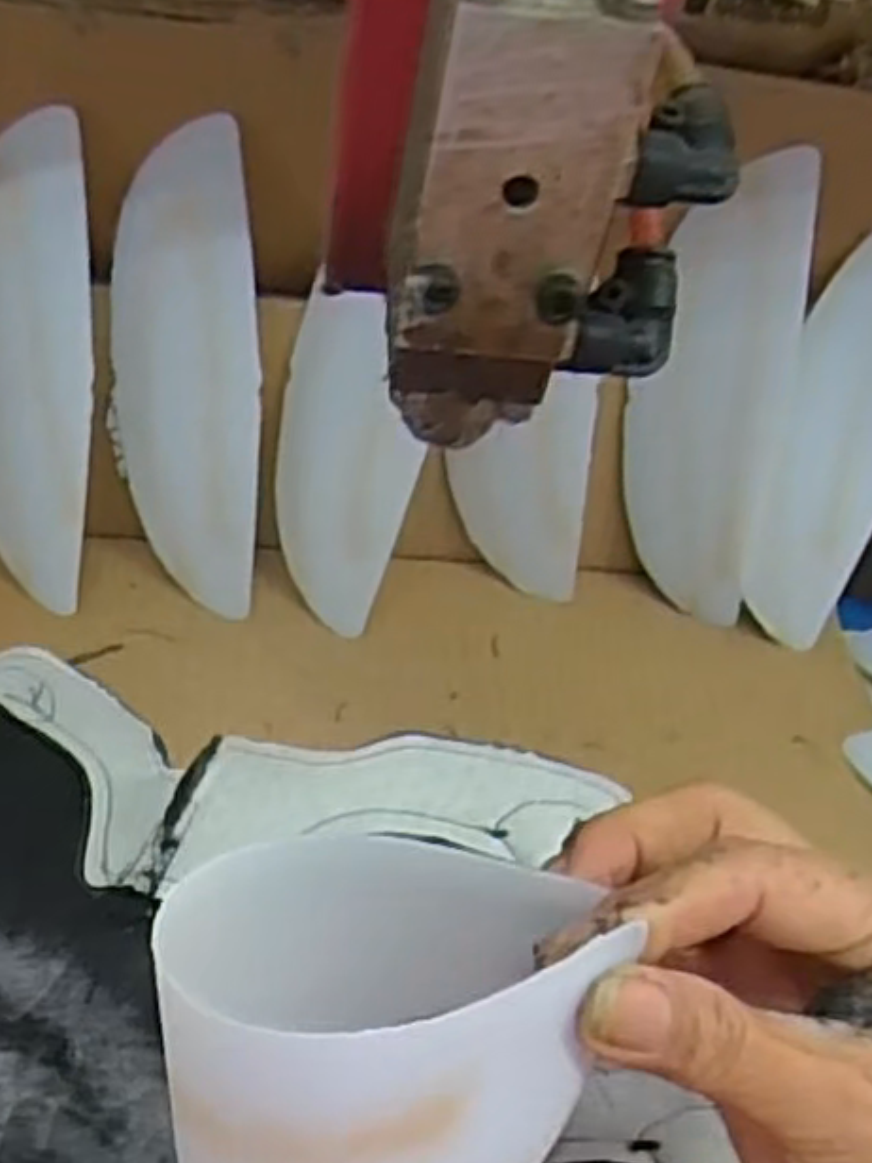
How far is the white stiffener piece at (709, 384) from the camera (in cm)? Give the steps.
Edges: (791, 146), (690, 616)
Actual span ≈ 22.4 cm
Apparent span = sqrt((791 - 690)^2 + (616 - 146)^2) = 481 px
Focal length ≈ 1260 px
Depth = focal length * actual span / apparent span = 1260 * 22.4 / 481 = 58.7 cm
